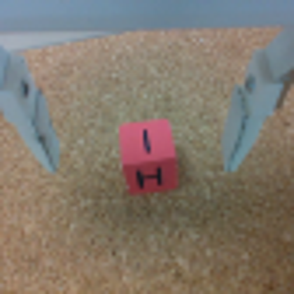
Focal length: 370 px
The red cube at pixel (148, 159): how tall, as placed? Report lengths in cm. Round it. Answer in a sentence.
The red cube at pixel (148, 159) stands 4 centimeters high.

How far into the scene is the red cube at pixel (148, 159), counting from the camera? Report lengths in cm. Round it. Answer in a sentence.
The range from the camera to the red cube at pixel (148, 159) is 23 centimeters.

